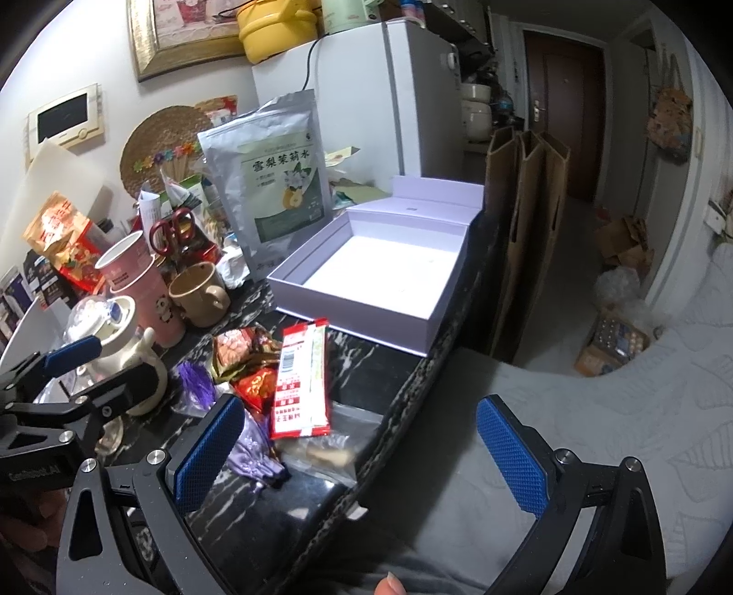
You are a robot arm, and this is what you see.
In the real scene, pixel (172, 145) and pixel (510, 314) are separated by 44 in, point to point.
The distance separating pixel (335, 395) and pixel (382, 292) is roughly 7 in.
Of the pair pixel (510, 314) and pixel (434, 126), the one farther out is pixel (510, 314).
The straight-line distance between pixel (211, 532) and pixel (314, 452) is 6 in.
